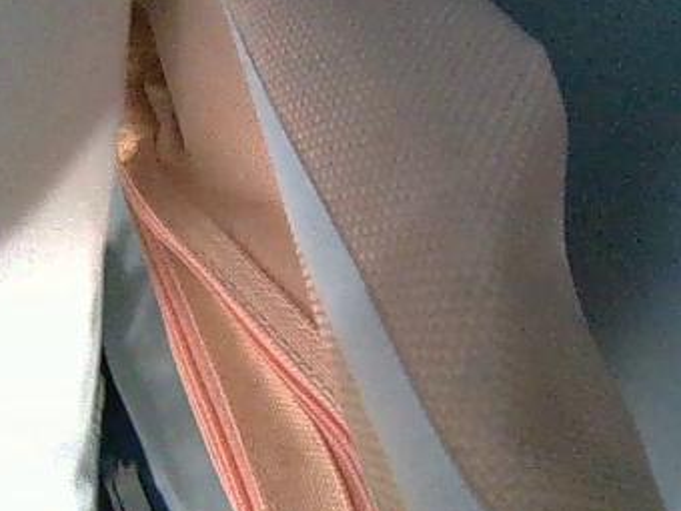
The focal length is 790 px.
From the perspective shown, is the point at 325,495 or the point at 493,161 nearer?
the point at 493,161

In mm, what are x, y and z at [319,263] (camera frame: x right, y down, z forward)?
(-2, 1, 65)

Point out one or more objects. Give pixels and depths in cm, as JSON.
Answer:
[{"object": "peach pouch", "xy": [421, 203], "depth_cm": 6.4}]

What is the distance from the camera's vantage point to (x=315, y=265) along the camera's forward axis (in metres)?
0.065

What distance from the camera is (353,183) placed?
65 millimetres

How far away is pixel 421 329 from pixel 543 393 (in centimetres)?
1.1

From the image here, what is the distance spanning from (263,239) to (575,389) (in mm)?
76

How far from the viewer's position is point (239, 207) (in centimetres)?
13.2

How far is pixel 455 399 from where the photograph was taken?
0.188ft

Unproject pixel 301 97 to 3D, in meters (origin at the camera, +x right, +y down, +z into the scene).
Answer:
(-0.003, -0.014, 0.070)

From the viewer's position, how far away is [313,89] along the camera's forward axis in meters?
0.070

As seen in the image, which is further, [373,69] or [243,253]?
[243,253]

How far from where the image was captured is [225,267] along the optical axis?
13.4 centimetres

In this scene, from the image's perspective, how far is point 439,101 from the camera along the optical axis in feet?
0.224

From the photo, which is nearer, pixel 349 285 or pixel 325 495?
pixel 349 285

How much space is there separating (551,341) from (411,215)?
0.015 m

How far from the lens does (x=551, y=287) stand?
0.065m
